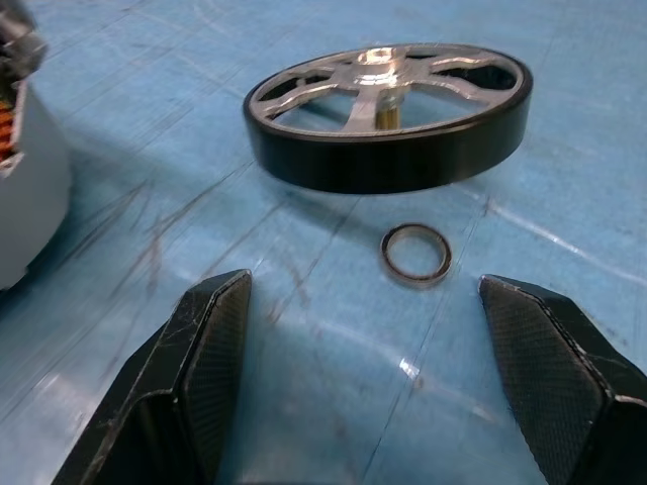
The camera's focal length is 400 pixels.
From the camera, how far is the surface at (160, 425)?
0.060 m
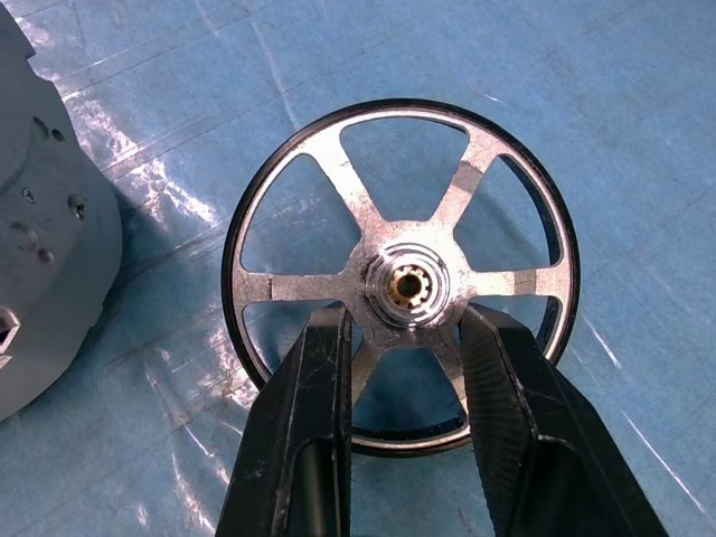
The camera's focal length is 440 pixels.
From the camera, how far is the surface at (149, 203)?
0.140 m
